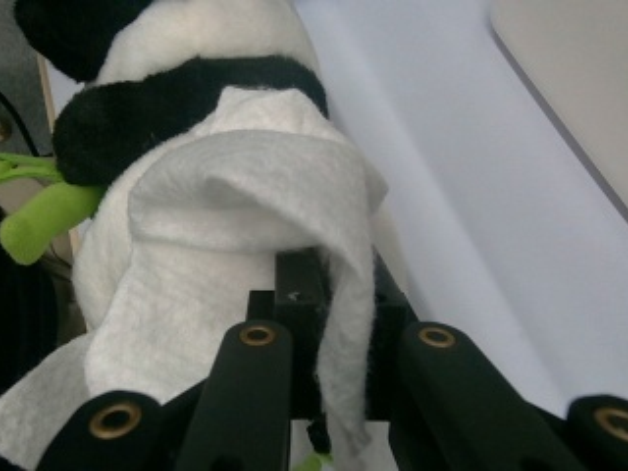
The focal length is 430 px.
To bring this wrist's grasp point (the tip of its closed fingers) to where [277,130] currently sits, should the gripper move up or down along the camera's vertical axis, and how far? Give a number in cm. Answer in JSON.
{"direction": "up", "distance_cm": 3.2}

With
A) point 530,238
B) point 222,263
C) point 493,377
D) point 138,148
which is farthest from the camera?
point 530,238

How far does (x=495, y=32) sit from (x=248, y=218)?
0.984 ft

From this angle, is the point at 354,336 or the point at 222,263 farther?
the point at 222,263

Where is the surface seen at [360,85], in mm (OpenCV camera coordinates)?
(31, -104, 299)

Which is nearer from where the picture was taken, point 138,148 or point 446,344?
point 446,344

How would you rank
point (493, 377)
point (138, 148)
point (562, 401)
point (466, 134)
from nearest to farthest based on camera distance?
point (493, 377) < point (138, 148) < point (562, 401) < point (466, 134)

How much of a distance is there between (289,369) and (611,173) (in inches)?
10.10

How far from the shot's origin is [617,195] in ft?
0.84

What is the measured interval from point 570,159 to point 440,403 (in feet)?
0.86

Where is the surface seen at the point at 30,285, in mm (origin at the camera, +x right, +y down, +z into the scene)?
(-234, 41, 331)

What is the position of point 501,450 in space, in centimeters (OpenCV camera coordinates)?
(2.1, 2.4, 4.9)

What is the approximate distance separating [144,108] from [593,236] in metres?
0.24

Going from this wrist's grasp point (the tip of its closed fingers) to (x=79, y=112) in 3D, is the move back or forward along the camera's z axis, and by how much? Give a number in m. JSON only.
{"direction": "forward", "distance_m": 0.029}

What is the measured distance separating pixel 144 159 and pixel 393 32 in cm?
25.0

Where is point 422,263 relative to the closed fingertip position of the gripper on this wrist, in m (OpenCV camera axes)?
(0.061, 0.009, 0.133)

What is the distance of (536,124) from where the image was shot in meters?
0.28

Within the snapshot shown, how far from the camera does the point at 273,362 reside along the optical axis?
0.211 ft

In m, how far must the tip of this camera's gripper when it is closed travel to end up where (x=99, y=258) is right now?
0.07

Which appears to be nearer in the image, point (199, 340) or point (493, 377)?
point (493, 377)

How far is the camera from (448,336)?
7.3 cm

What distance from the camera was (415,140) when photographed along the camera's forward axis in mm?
279

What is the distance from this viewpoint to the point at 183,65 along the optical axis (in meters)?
0.14

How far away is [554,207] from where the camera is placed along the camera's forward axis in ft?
0.85

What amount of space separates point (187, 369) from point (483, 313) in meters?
0.18

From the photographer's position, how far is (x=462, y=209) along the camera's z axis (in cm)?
25.9

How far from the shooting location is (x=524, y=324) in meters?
0.23
